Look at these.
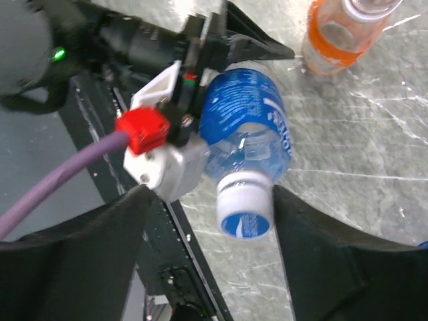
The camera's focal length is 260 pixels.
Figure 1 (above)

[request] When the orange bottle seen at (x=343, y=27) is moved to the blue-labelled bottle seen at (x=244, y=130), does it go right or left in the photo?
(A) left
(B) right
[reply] (A) left
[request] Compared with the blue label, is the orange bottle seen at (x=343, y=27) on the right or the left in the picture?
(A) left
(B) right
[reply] (B) right
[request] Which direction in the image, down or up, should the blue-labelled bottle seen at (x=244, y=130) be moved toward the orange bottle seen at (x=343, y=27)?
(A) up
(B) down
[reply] (A) up
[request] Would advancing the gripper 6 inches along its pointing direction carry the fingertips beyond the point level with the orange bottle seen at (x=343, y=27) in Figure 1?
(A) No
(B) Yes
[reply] (B) Yes
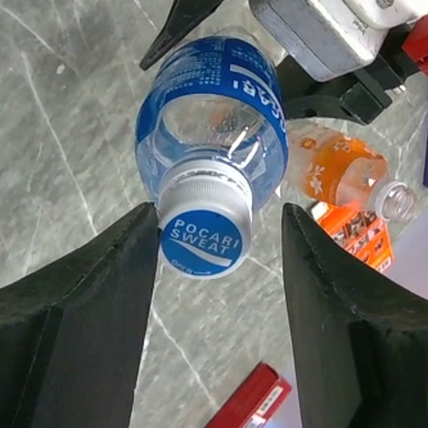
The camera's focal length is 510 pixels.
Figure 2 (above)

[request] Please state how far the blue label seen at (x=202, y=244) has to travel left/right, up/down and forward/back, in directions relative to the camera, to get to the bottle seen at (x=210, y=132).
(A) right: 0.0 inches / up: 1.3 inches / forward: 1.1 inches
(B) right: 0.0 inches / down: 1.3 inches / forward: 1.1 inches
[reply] (A) right: 0.0 inches / up: 1.3 inches / forward: 1.1 inches
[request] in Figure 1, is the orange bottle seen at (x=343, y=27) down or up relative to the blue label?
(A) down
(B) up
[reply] (B) up
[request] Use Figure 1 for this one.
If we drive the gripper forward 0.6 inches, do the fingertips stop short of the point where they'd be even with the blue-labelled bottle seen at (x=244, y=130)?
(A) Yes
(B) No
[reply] (A) Yes
